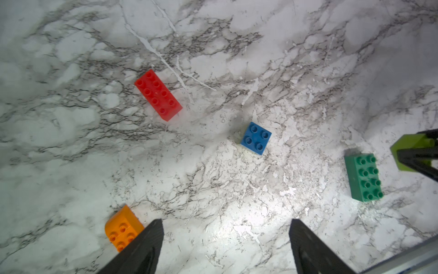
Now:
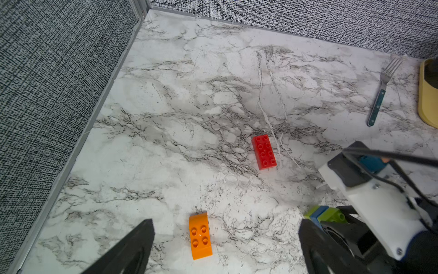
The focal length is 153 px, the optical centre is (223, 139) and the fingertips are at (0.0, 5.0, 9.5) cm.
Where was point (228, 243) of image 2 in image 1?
[165, 220]
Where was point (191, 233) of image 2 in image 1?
[111, 239]
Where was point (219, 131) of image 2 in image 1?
[92, 100]
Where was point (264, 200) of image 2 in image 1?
[187, 153]
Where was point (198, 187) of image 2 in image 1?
[102, 184]
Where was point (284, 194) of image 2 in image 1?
[207, 132]
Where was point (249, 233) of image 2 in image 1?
[184, 196]
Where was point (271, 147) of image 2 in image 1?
[164, 84]
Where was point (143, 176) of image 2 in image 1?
[26, 212]
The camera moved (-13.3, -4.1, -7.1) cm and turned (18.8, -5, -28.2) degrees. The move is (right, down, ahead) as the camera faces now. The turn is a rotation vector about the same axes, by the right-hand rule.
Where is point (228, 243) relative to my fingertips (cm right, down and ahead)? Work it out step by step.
Same point in image 1: (165, 220)
Lens distortion: small
Corrected for the turn = (165, 220) rotated by (-18.8, 5, 28.2) degrees = (119, 246)
Parallax in x = 119 - 228 = -109 px
Pixels from centre = 119 - 223 = -104 px
Depth = (focal length × move right - pixels from centre × move ahead) / parallax = (153 × (-13.3) - (-104) × (-7.1)) / (-109) = (-2034.9 - 738.4) / (-109) = -2773.3 / (-109) = 25.4 cm
Right of the camera ≈ 0.7 cm
Down from the camera ≈ 16.1 cm
Offset = (right, down, depth) - fingertips = (0.7, 16.1, 25.4) - (0.0, 5.0, 9.5) = (0.7, 11.1, 15.9) cm
Would the fingertips close on that exact spot? no
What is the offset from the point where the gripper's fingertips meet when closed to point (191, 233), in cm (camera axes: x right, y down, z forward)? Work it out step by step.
Same point in image 1: (111, 239)
Lens distortion: small
Corrected for the turn = (111, 239) rotated by (-18.8, 5, 28.2) degrees = (56, 234)
Parallax in x = 56 - 191 = -135 px
Pixels from centre = 56 - 223 = -167 px
Depth = (focal length × move right - pixels from centre × move ahead) / parallax = (153 × (-13.3) - (-167) × (-7.1)) / (-135) = (-2034.9 - 1185.7) / (-135) = -3220.6 / (-135) = 23.9 cm
Right of the camera ≈ -5.1 cm
Down from the camera ≈ 13.6 cm
Offset = (right, down, depth) - fingertips = (-5.1, 13.6, 23.9) - (0.0, 5.0, 9.5) = (-5.1, 8.6, 14.4) cm
Would the fingertips close on that exact spot? no
